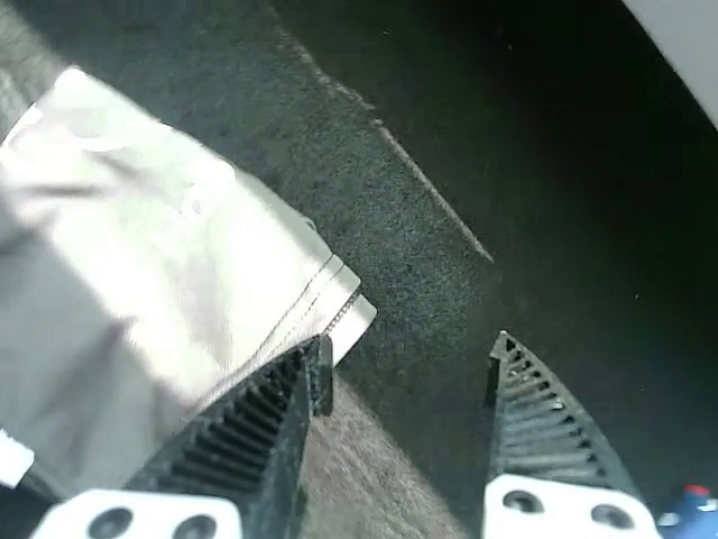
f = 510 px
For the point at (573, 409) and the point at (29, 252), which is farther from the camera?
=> the point at (29, 252)
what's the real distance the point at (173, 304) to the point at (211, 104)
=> 10.1 cm
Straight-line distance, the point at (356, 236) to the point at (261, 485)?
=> 18.9 cm
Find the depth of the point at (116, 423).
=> 23.4 cm
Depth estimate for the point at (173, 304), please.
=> 24.3 cm
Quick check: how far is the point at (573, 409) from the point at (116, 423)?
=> 20.8 cm
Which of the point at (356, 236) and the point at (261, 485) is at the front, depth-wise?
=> the point at (261, 485)
